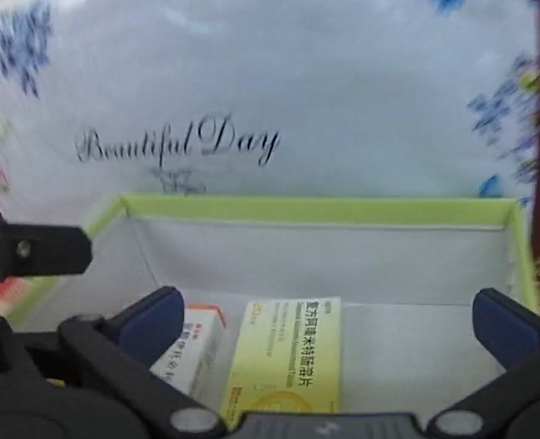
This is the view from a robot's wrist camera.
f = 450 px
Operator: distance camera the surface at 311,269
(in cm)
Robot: Depth: 29.7 cm.
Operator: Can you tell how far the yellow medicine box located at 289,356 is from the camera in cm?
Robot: Roughly 26.0 cm from the viewpoint.
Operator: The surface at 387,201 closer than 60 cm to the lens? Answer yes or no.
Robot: Yes.
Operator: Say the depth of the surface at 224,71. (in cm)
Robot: Roughly 25.8 cm from the viewpoint.
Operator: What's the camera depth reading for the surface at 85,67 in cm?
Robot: Roughly 28.8 cm.
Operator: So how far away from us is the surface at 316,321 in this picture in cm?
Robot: Close to 27.9 cm.
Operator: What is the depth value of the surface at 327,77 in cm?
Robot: 24.0 cm, roughly.
